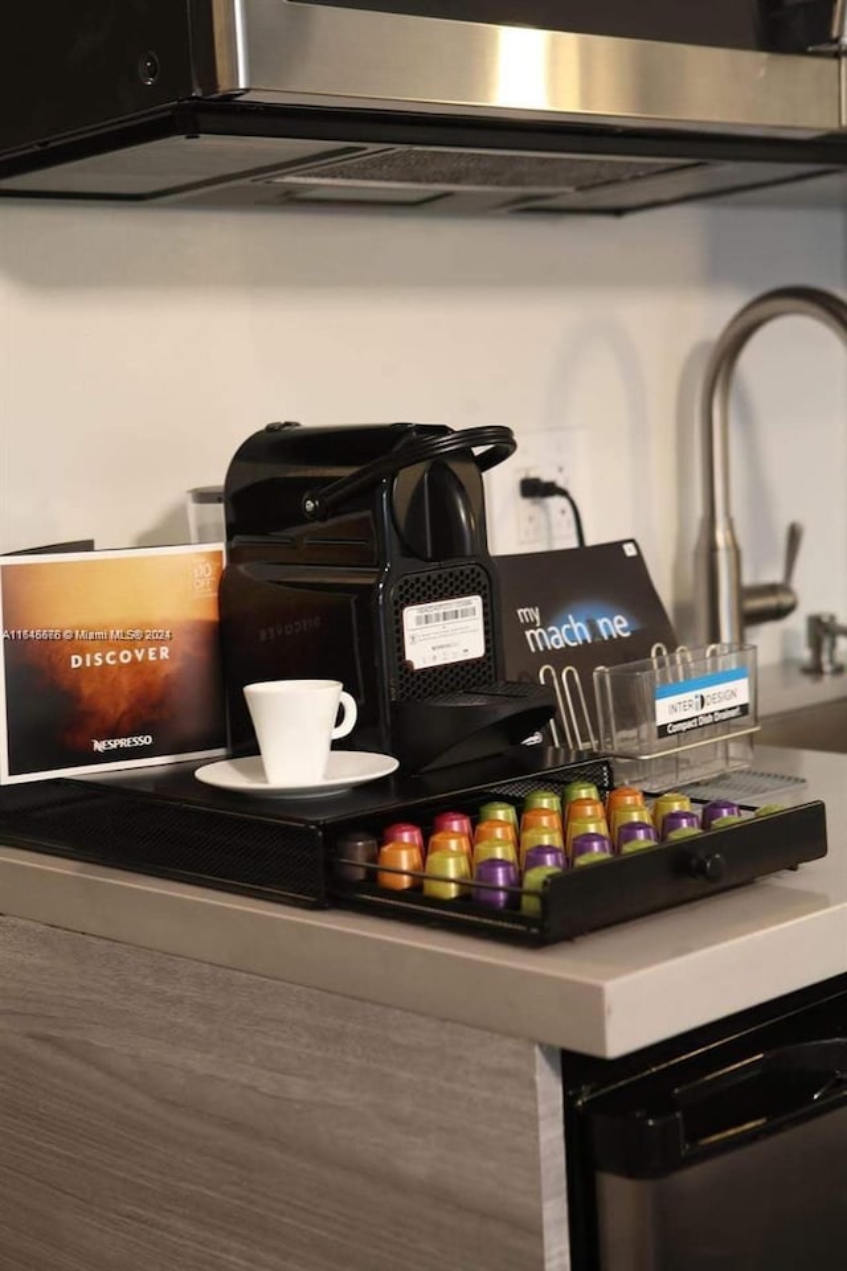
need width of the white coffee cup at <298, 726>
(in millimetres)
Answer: 67 millimetres
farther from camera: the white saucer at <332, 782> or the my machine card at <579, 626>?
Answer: the my machine card
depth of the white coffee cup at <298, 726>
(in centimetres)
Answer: 172.6 centimetres
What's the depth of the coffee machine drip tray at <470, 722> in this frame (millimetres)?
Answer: 1796 millimetres
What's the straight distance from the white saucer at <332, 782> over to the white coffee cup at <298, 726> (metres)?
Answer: 0.040 metres
